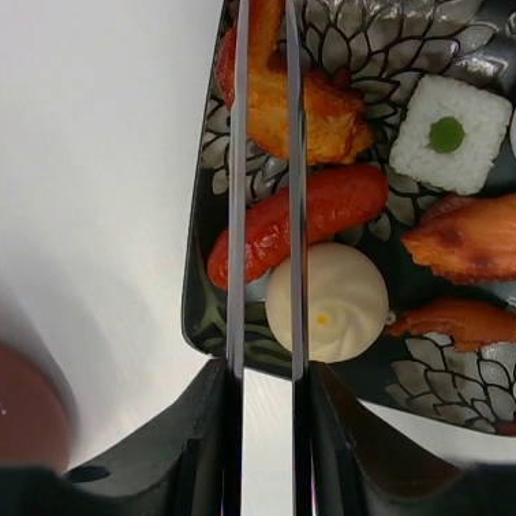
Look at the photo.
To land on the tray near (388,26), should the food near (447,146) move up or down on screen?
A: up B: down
A
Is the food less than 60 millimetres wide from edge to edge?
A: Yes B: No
A
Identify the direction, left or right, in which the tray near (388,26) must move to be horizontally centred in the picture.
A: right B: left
B
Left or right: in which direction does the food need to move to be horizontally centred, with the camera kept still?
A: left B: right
A
